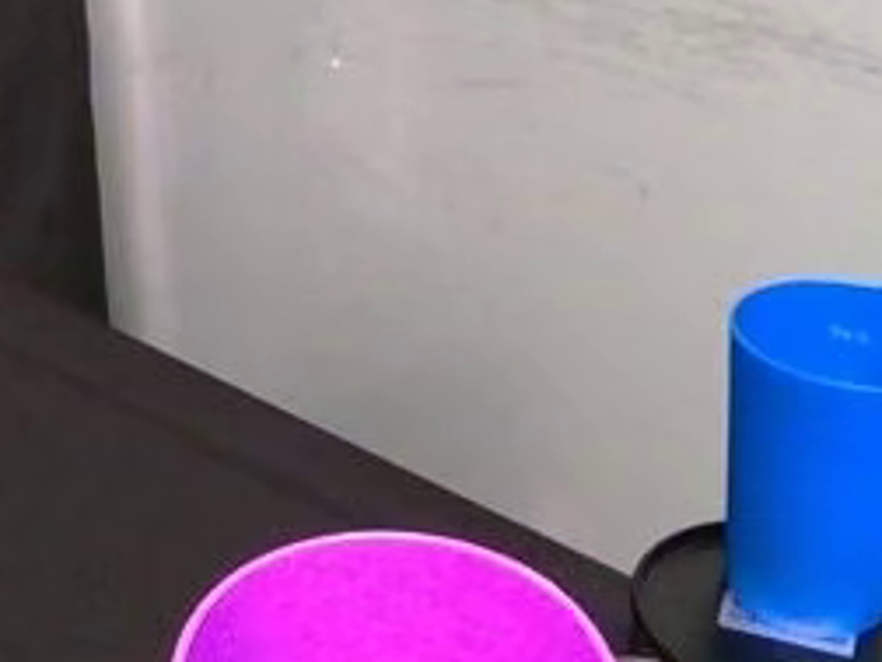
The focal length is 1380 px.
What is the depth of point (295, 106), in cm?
100.1
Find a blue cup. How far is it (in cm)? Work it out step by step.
Location: (841, 516)
Edges: (845, 636), (861, 286)
Apparent span = √((861 − 845)² + (636 − 286)²) = 350 px
Physical span ≈ 9.5 cm
Distance = focal length × physical span ÷ apparent span = 1380 × 9.5 ÷ 350 = 37.5 cm
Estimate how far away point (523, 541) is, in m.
0.564
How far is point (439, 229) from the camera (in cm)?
93.3
